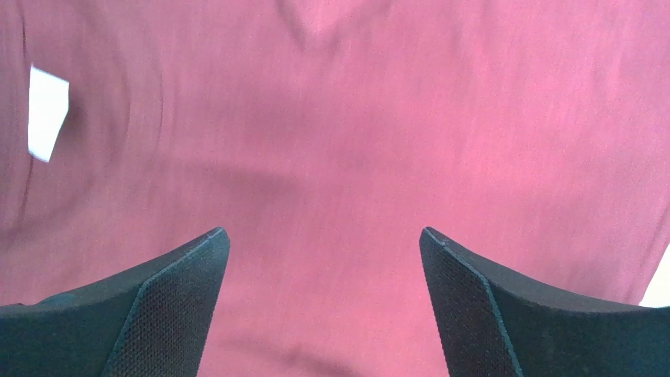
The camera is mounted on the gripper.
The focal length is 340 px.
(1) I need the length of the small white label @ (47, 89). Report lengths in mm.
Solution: Probably 50mm.
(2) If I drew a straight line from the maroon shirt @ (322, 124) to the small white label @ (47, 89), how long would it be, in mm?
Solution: 160mm or so.
